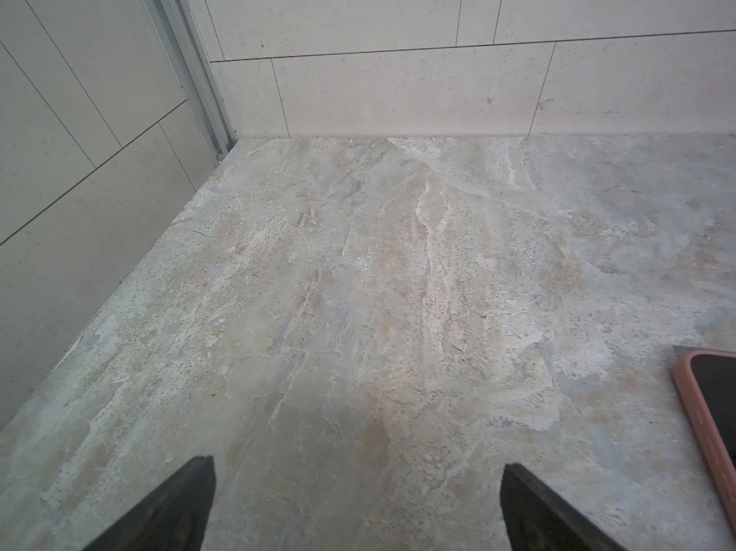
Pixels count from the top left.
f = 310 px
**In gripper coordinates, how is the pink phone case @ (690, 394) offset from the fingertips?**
167 mm right, 23 mm down, 54 mm forward

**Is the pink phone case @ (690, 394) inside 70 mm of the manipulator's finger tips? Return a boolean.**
false

